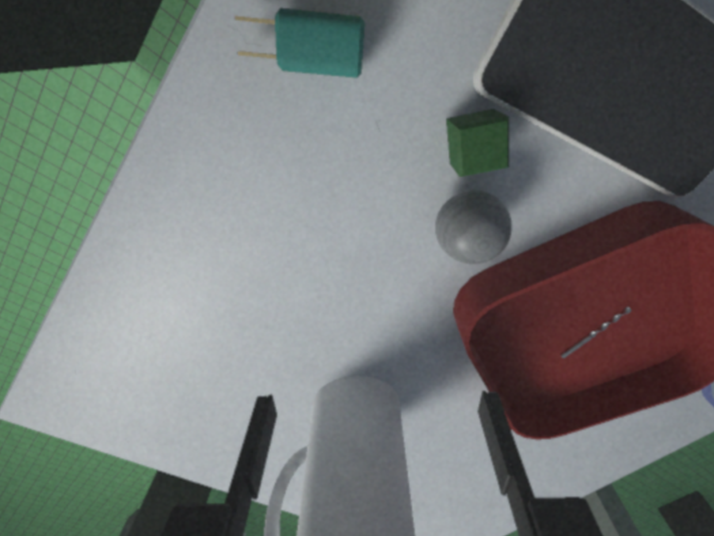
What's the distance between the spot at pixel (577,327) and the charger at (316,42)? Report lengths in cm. Looks like 24.6 cm.
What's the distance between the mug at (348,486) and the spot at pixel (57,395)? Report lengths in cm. Looks like 23.7 cm.
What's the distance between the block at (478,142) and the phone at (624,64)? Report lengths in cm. Looks like 7.7 cm.
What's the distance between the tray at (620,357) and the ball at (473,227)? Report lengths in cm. Looks like 19.7 cm.
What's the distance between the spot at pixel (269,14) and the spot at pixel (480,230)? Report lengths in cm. Looks like 13.6 cm.
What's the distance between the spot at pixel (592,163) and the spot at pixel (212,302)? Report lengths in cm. Looks like 24.4 cm.
